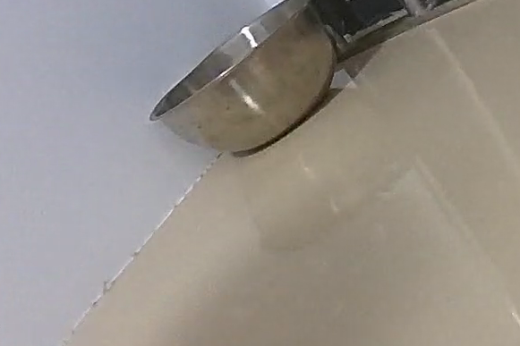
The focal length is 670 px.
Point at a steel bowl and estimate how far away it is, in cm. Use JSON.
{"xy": [251, 101], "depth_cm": 62.1}
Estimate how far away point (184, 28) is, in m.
0.755
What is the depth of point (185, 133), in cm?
66.6
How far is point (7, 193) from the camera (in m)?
0.594
